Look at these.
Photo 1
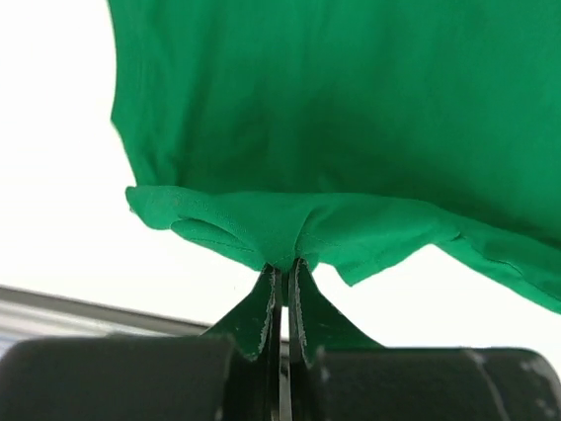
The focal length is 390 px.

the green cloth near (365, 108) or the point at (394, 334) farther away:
point at (394, 334)
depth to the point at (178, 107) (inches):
11.0
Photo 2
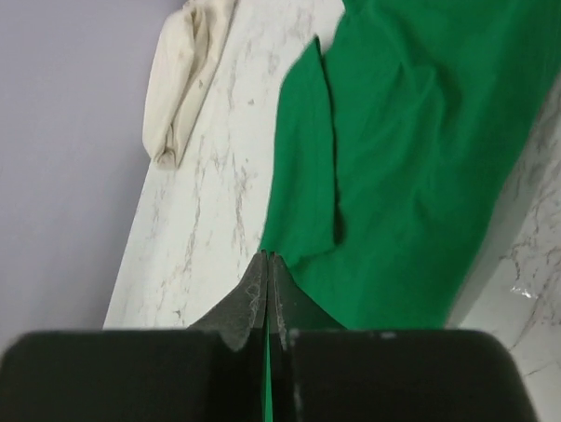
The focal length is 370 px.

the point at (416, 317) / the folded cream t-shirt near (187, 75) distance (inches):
16.3
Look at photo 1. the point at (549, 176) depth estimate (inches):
10.4
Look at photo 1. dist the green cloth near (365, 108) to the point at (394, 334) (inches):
8.7
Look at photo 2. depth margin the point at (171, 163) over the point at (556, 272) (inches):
13.8
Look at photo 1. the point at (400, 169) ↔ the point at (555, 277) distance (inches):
5.6
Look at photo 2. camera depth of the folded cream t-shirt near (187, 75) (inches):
18.4
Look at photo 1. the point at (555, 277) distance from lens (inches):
10.9
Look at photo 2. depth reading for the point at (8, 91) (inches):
21.1
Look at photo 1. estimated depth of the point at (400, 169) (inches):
10.9
